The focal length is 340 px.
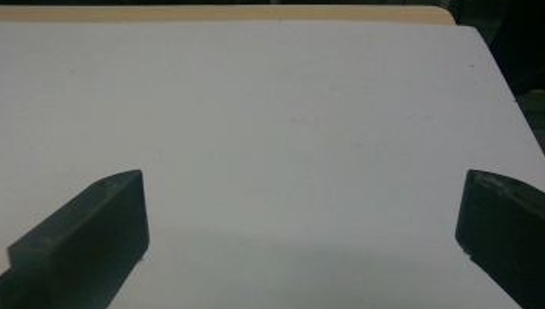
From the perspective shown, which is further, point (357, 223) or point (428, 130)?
point (428, 130)

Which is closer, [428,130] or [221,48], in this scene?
[428,130]

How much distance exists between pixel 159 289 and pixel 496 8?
196.9cm

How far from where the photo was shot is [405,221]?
188mm

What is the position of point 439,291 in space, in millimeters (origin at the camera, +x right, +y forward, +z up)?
(80, 160, -66)

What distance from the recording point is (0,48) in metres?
0.378

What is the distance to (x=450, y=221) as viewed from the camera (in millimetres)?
186

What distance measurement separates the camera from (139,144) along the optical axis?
0.246m

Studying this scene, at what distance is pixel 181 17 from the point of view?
43.5 cm

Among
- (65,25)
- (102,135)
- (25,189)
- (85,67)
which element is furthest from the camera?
(65,25)

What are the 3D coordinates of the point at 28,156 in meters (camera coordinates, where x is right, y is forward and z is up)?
(-0.182, 0.245, -0.002)

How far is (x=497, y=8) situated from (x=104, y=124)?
191.5 centimetres

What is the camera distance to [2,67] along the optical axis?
34.7cm

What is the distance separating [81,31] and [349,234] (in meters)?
0.386

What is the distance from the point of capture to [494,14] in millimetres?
1558

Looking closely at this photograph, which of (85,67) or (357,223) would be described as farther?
(85,67)

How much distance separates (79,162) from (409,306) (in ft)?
0.748

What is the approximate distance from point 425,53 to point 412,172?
0.145 metres

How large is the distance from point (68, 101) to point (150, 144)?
0.108 meters

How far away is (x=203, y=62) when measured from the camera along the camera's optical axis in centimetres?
32.0

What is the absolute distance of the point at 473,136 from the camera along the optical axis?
0.230m

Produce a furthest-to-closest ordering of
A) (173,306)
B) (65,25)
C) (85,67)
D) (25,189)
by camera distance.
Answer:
(65,25), (85,67), (25,189), (173,306)

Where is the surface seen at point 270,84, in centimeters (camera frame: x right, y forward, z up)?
(-0.1, 28.7, 6.0)
